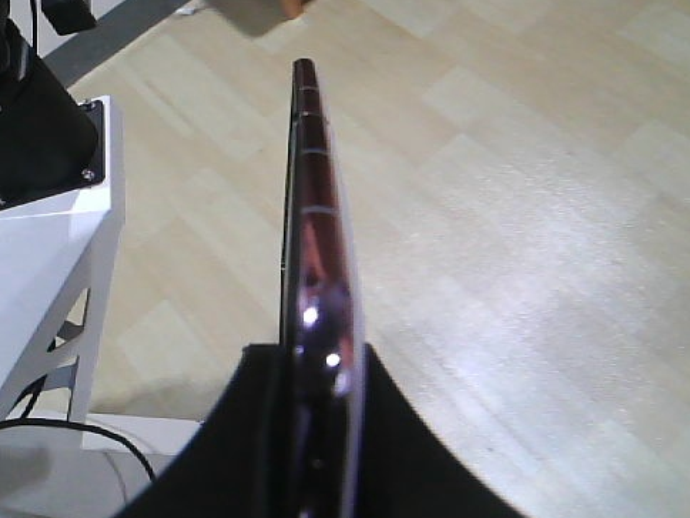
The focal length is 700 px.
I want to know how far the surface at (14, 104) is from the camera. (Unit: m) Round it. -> 0.42
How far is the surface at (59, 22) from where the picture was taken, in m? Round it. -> 0.34
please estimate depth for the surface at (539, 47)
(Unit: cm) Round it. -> 146
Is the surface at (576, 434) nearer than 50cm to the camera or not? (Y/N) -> N
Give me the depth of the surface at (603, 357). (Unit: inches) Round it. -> 45
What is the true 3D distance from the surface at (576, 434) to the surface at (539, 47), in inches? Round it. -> 31
